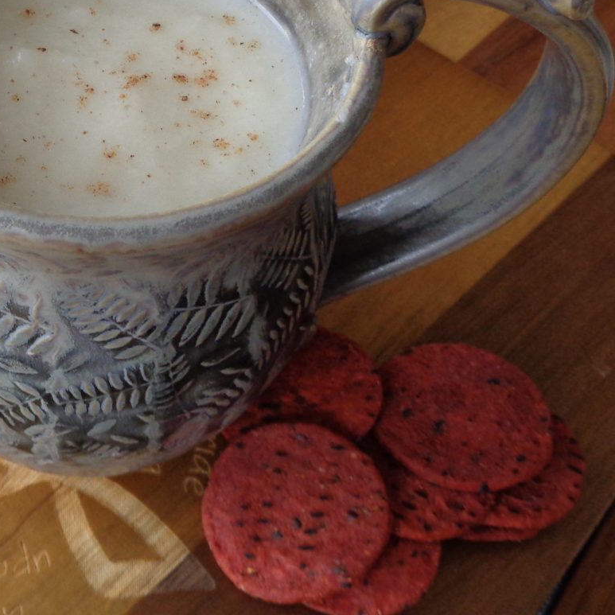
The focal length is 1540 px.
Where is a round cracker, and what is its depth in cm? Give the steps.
Location: (295, 512)
Edge pixels: (202, 506), (389, 519)
Apparent span = sqrt((389 - 202)^2 + (519 - 506)^2) = 187 px
Actual span ≈ 4.0 cm
Distance from the camera = focal length * actual span / apparent span = 1540 * 4.0 / 187 = 32.9 cm
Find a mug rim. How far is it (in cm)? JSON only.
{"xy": [37, 221], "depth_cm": 24.8}
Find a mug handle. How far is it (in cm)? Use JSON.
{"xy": [393, 17], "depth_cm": 26.6}
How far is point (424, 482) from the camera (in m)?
0.34
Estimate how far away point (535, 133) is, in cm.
29.1
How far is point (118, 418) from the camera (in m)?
0.29
